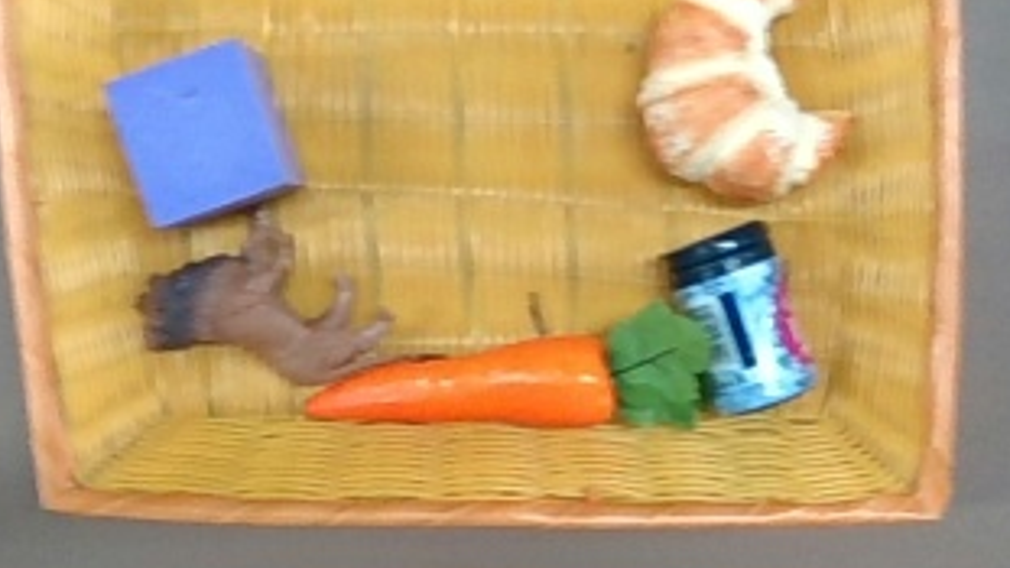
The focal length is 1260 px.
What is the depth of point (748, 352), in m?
0.550
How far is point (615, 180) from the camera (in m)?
0.586
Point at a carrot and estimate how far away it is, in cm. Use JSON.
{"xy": [547, 381], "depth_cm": 56.8}
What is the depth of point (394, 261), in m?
0.590
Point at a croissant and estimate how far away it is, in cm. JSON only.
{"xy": [729, 128], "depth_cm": 53.7}
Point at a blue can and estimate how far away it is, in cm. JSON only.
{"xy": [729, 277], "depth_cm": 54.8}
